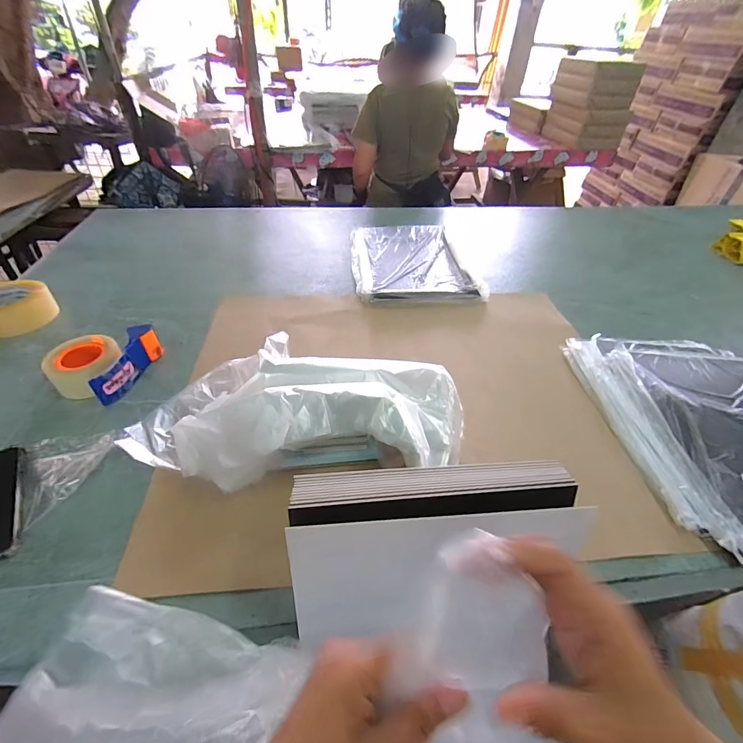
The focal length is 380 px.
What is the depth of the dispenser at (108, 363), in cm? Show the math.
Edge pixels: (43, 373), (163, 349)
Real size: about 21.0 cm
Size in the image = sqrt((163 - 43)^2 + (373 - 349)^2) = 122 px
Depth = focal length * real size / size in the image = 380 * 21.0 / 122 = 65.4 cm
